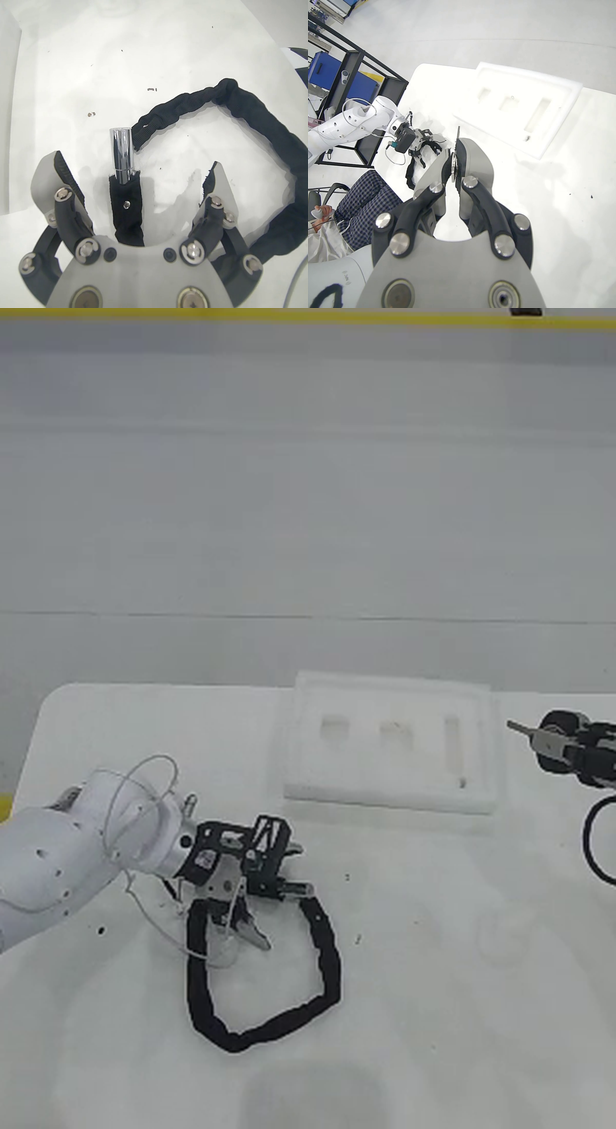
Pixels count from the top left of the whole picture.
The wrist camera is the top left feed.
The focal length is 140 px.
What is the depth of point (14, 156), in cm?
15.9
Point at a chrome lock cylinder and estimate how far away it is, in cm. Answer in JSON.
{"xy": [121, 147], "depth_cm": 11.3}
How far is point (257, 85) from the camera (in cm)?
16.9
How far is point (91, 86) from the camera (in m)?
0.178
